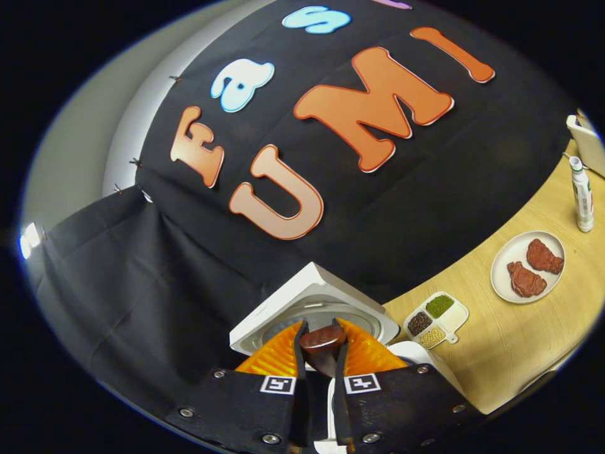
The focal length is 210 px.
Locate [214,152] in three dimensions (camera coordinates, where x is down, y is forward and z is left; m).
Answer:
(-0.296, 0.624, 0.315)

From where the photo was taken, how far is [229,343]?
580 millimetres

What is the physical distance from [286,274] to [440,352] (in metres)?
0.67

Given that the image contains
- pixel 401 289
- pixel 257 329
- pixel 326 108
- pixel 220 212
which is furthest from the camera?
pixel 220 212

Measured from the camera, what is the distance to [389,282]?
697 millimetres

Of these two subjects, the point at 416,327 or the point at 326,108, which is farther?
the point at 326,108

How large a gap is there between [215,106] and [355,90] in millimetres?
460

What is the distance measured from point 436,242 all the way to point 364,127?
0.46m

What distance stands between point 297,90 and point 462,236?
717mm

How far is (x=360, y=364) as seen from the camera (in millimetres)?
76

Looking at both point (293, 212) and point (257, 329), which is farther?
point (293, 212)

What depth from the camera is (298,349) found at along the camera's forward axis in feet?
0.31

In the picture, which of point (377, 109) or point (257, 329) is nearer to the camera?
point (257, 329)

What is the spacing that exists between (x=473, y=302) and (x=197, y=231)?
1035 millimetres

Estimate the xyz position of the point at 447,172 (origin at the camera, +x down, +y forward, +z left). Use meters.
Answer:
(-0.177, 0.436, -0.399)

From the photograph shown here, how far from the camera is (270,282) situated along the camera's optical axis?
864 mm

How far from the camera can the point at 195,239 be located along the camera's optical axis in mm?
843

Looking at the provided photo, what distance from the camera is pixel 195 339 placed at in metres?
0.52

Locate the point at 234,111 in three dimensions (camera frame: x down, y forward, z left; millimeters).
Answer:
(-421, 528, 227)

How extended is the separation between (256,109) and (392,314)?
85.1 centimetres

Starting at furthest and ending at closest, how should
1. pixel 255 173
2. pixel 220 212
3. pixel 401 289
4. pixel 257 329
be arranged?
1. pixel 220 212
2. pixel 401 289
3. pixel 255 173
4. pixel 257 329

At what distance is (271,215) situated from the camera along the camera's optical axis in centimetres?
68.9

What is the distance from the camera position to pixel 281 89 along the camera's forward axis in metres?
0.45
